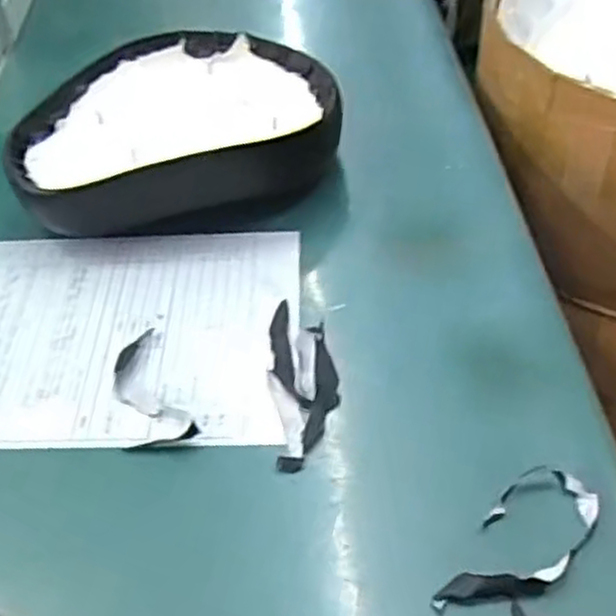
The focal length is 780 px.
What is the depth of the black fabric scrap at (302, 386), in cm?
52.8
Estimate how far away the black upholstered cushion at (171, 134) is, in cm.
69.0
